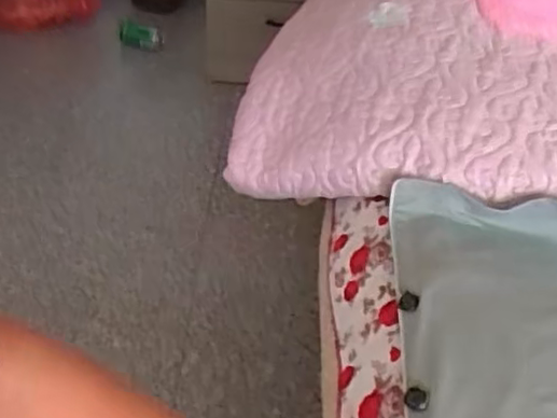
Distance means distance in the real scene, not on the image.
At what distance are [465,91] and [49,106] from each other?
1077mm

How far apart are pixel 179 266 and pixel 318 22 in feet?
1.889

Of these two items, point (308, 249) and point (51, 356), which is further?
point (308, 249)

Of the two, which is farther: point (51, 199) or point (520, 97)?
point (51, 199)

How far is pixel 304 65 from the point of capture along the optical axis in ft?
2.215

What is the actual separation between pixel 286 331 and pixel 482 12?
23.49 inches

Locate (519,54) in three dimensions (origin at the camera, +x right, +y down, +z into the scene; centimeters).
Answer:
(21.6, -13.9, 63.4)

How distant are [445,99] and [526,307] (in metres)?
0.190

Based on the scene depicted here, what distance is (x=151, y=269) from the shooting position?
1.163 meters

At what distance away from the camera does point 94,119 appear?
1415 mm

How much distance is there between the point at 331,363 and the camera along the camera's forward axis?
22.05 inches

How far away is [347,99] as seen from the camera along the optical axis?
0.639 metres

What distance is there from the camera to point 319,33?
691 mm

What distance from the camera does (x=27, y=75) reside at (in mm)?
1559

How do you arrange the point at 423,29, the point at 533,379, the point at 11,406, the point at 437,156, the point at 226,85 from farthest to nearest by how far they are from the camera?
the point at 226,85 > the point at 423,29 > the point at 437,156 > the point at 533,379 > the point at 11,406

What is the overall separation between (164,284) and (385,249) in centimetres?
63.0

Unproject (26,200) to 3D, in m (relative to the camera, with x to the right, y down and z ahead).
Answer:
(-0.471, -0.015, 1.253)

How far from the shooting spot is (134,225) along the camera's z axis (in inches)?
48.11

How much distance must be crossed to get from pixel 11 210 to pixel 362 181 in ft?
2.758

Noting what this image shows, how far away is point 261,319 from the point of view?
43.35 inches

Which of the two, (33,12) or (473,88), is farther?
(33,12)

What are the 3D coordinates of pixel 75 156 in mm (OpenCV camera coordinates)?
(-403, -104, 1338)

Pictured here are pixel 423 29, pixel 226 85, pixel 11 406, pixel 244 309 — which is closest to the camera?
pixel 11 406
